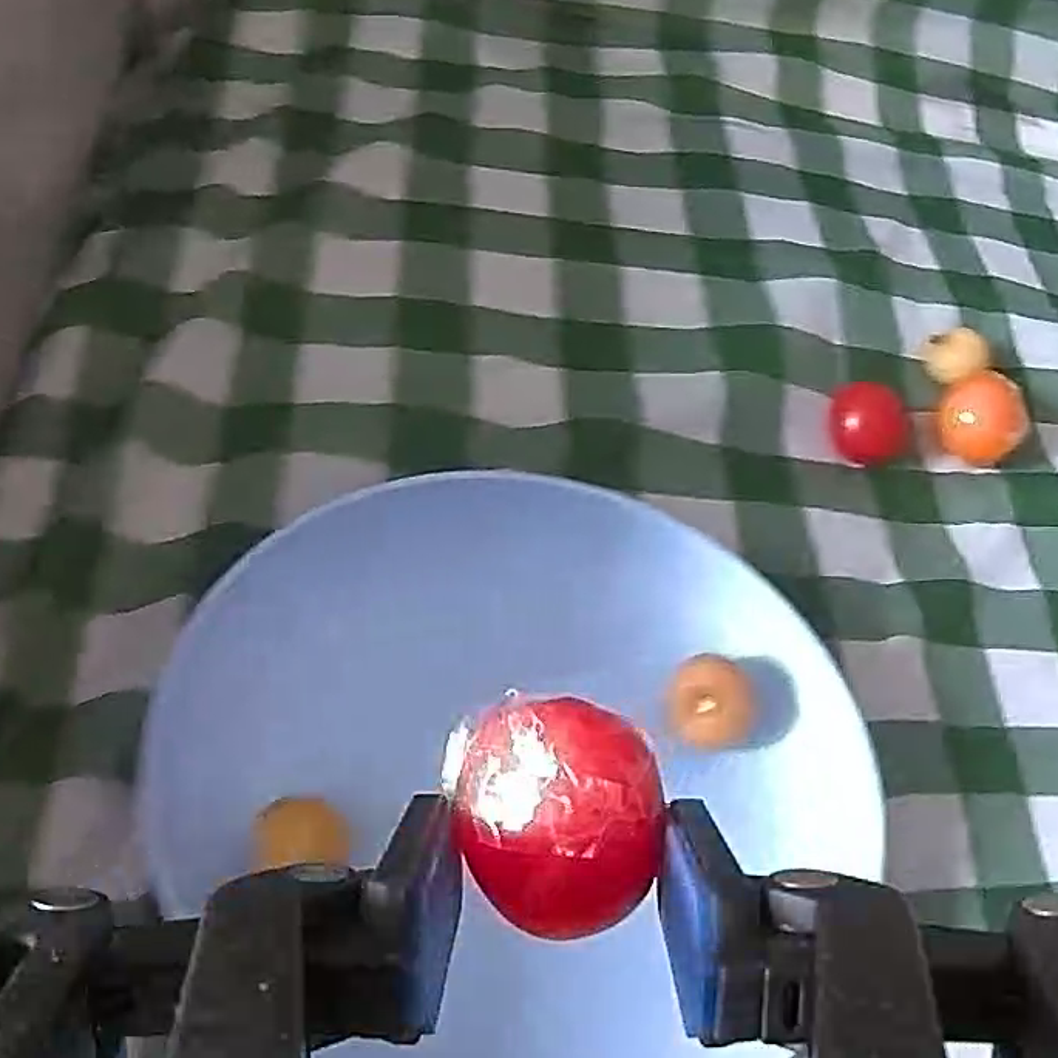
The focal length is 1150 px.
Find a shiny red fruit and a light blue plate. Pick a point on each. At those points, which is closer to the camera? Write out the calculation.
Shiny red fruit: at (558, 796), depth ≈ 13.3 cm
Light blue plate: at (326, 671), depth ≈ 30.3 cm
Comparison: 13.3 < 30.3
Closer to the camera: shiny red fruit
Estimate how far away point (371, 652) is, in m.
0.31
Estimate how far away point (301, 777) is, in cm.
28.6
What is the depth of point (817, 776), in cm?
30.8
